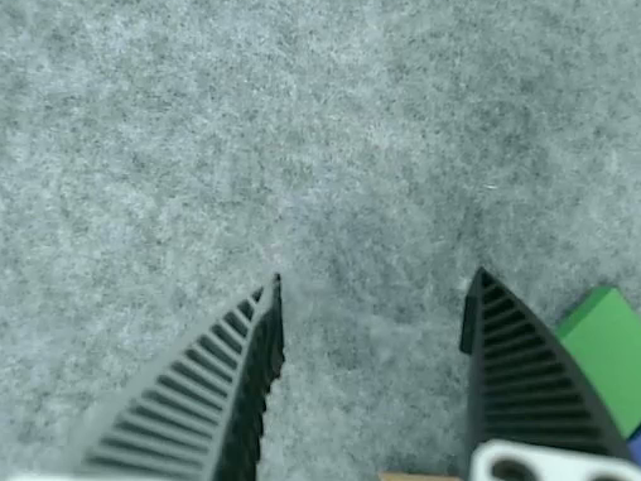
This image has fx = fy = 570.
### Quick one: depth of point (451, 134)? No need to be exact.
approximately 18 centimeters

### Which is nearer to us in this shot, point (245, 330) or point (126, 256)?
point (245, 330)

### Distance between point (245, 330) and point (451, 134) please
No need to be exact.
approximately 10 centimeters

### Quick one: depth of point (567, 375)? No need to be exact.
approximately 9 centimeters

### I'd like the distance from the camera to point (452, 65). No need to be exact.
approximately 18 centimeters

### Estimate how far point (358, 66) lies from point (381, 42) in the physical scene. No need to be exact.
approximately 1 centimeter

